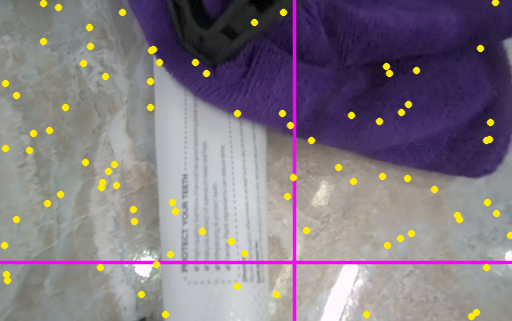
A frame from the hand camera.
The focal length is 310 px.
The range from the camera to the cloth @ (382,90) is 119 mm.
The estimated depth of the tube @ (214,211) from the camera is 88 mm.
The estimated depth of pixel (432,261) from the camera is 121 mm.
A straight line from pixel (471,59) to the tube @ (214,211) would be 111 mm long.
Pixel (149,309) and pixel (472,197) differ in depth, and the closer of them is pixel (149,309).
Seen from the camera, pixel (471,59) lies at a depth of 129 mm.
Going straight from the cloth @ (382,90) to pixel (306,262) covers 63 mm.
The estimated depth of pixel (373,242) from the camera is 119 mm.
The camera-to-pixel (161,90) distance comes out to 107 mm.
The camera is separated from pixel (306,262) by 111 mm.
